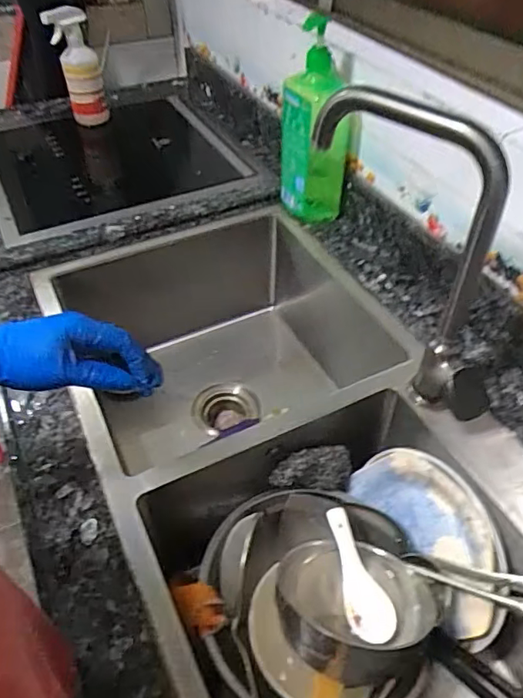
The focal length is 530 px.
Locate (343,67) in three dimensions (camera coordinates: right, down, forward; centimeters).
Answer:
(11.9, -40.6, 77.1)

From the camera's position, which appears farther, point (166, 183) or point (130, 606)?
point (166, 183)

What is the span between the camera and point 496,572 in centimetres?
51.1

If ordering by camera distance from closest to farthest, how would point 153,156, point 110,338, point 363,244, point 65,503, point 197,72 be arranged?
point 110,338 → point 65,503 → point 363,244 → point 153,156 → point 197,72

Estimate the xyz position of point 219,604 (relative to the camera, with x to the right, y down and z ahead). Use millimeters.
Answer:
(-42, 254, 531)

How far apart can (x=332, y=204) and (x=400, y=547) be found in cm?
51.6

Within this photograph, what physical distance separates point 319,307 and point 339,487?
1.426ft

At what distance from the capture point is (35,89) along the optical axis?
3.797 ft

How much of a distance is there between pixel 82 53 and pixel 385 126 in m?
0.614

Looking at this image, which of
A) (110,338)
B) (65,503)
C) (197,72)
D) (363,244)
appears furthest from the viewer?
(197,72)

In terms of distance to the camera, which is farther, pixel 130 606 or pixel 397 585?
pixel 397 585

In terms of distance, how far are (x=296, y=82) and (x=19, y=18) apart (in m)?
0.695

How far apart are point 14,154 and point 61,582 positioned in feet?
2.861

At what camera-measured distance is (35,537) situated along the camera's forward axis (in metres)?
0.506

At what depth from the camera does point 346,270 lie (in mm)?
785

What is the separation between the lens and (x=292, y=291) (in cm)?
99.1

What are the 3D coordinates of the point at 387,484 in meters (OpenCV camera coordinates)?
(0.149, 0.160, 0.626)

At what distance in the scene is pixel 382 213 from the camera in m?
0.786

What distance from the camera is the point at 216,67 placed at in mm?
1122

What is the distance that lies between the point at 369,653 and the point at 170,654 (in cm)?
16.3

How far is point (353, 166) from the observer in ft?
2.695

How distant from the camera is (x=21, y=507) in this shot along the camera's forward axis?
1.723ft

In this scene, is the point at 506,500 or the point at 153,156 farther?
the point at 153,156
